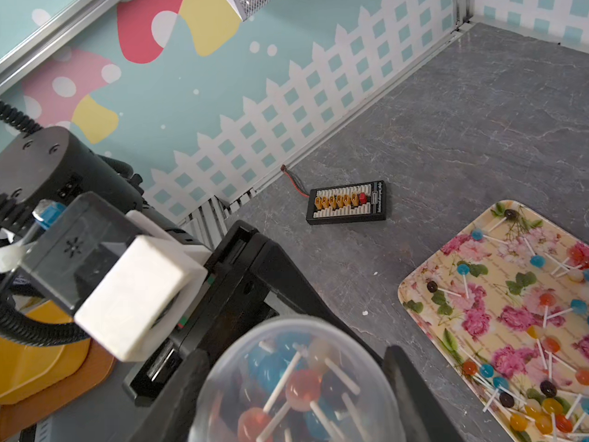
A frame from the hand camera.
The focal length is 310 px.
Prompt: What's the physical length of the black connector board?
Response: 14 cm

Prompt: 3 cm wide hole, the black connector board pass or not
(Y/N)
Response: N

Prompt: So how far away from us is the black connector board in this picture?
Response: 55 cm

